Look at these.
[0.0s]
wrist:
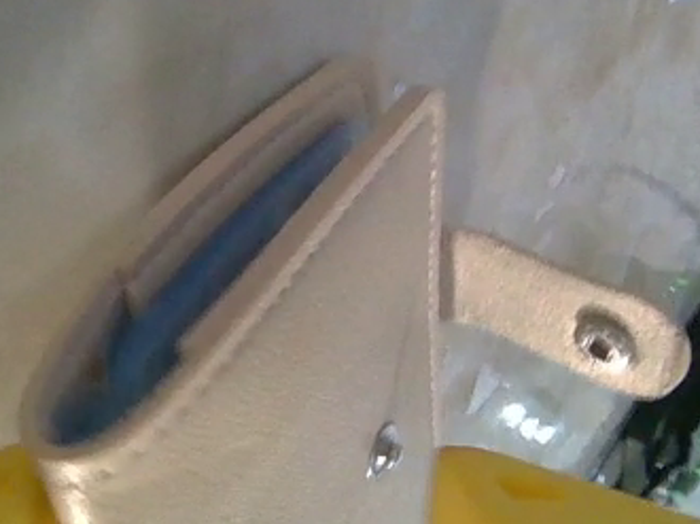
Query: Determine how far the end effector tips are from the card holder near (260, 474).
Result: 0.3 inches.
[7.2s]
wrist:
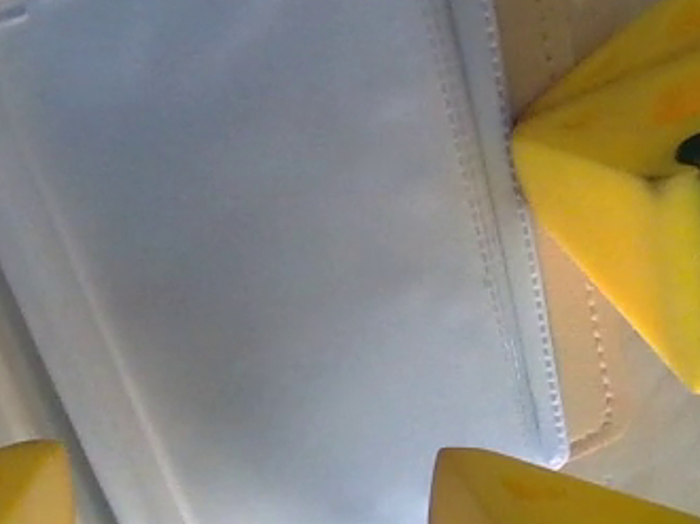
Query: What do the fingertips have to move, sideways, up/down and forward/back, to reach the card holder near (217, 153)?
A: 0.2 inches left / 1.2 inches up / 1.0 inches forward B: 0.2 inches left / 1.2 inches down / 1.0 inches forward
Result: A
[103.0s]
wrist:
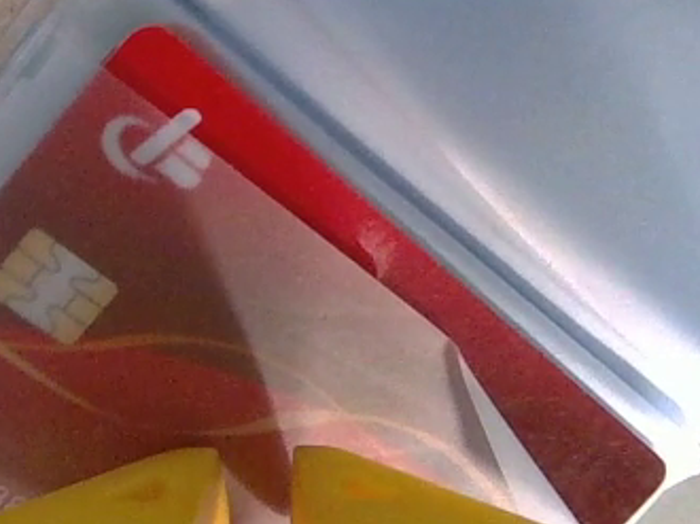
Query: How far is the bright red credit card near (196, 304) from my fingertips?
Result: 0.9 inches.
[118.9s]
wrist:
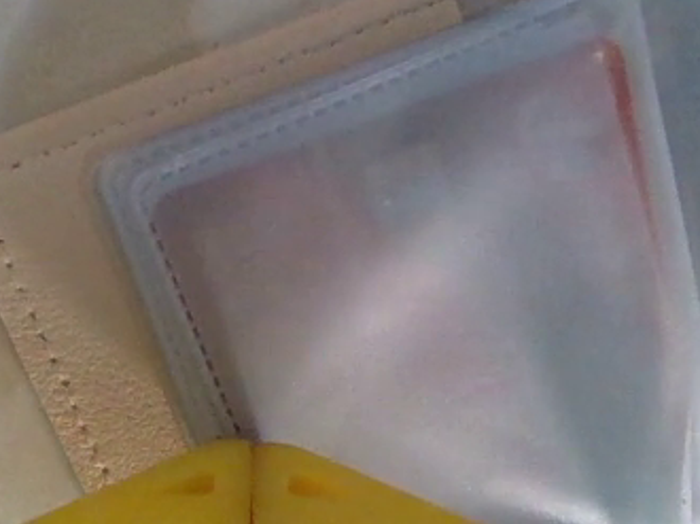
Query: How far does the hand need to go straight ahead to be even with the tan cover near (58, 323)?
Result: 0.3 inches.
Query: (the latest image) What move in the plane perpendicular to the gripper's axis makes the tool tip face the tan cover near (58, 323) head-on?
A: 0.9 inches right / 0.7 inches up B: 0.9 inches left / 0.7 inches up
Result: B
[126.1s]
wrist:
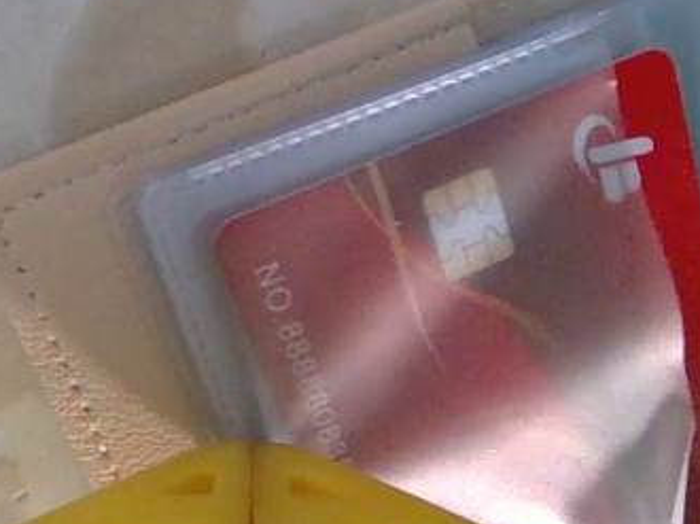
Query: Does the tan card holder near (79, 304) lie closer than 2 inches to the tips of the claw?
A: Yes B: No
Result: A
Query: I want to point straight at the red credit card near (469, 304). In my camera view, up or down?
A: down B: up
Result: B
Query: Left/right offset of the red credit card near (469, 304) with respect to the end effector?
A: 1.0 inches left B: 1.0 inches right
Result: B
